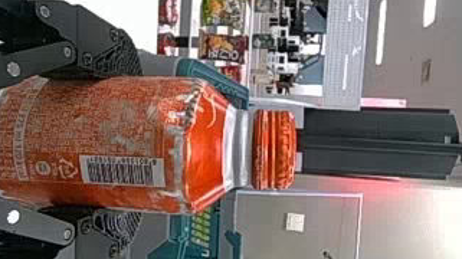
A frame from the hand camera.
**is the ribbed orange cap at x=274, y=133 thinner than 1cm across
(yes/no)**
No

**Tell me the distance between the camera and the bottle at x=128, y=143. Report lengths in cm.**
Roughly 12.4cm from the viewpoint.

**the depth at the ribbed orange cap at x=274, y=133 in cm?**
The depth is 14.6cm.

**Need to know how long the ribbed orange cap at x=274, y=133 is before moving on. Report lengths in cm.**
I make the ribbed orange cap at x=274, y=133 about 3.6cm.

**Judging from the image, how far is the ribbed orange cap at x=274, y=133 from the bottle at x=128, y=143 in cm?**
Roughly 6.3cm.

